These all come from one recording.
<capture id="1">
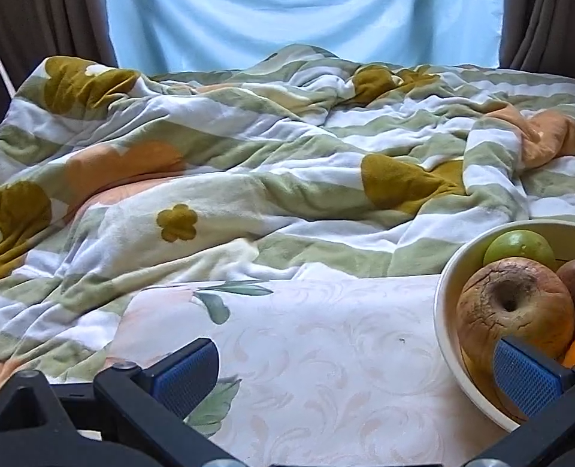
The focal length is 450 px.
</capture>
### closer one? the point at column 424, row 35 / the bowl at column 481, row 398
the bowl at column 481, row 398

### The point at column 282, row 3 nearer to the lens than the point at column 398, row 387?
no

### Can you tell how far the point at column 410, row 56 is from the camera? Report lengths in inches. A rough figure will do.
around 52 in

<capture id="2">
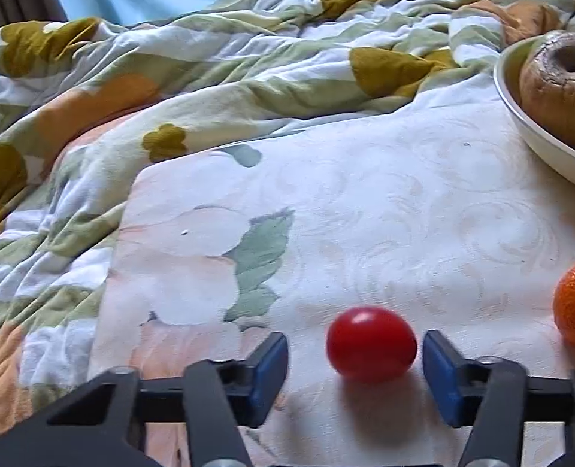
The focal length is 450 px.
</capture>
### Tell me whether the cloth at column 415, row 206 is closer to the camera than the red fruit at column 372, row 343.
no

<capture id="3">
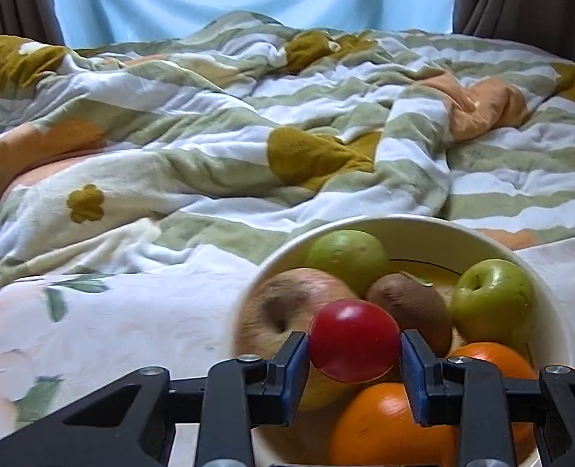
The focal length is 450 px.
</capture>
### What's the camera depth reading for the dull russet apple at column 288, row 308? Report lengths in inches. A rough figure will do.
around 8 in

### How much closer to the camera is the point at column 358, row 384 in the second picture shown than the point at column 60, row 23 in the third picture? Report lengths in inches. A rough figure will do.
40 in

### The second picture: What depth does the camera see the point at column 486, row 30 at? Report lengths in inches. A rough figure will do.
around 25 in

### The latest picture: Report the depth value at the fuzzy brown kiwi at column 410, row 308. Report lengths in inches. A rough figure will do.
around 8 in

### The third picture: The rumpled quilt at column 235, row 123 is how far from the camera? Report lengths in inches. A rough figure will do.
around 28 in

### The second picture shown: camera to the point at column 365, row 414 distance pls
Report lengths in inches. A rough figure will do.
around 6 in

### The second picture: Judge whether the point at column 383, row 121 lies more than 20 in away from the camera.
no

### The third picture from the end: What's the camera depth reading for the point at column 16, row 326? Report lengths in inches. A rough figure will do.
around 23 in

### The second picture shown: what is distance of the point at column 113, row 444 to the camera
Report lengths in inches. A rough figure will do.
around 3 in

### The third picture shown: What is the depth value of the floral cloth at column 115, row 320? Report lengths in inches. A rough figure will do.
around 11 in

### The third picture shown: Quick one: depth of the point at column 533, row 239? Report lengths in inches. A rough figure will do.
around 19 in

